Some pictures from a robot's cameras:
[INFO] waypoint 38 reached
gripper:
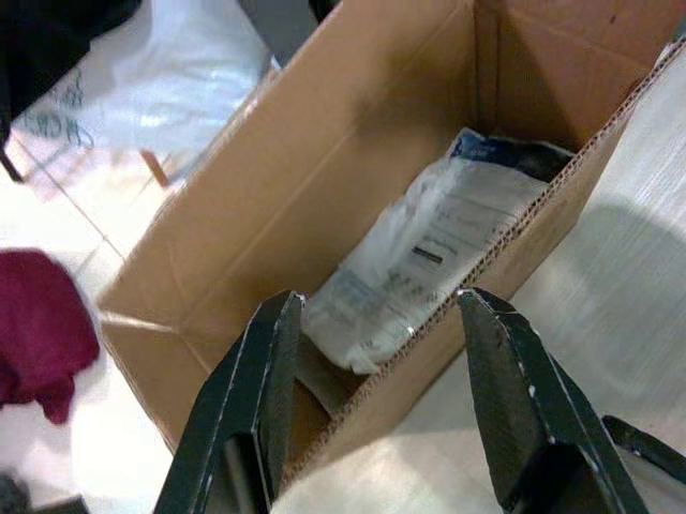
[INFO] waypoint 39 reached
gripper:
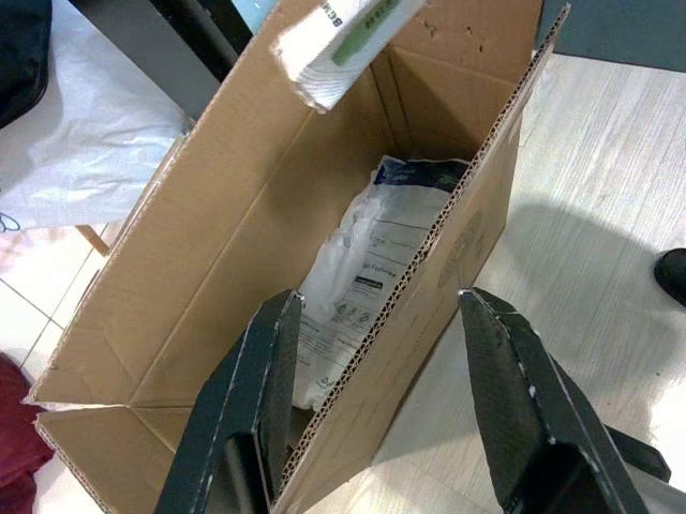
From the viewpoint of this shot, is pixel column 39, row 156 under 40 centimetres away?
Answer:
no
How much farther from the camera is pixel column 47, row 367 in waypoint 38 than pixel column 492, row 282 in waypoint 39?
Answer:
15.1 centimetres
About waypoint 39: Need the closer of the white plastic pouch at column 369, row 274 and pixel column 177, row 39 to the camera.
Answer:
pixel column 177, row 39
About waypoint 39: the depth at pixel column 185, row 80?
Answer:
45.0 centimetres
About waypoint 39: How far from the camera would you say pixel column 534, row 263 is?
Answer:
63.6 centimetres
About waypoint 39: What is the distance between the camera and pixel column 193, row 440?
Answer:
6.5 centimetres
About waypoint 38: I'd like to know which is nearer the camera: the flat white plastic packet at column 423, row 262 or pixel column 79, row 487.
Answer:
the flat white plastic packet at column 423, row 262
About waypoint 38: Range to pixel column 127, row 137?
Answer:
62.7 centimetres
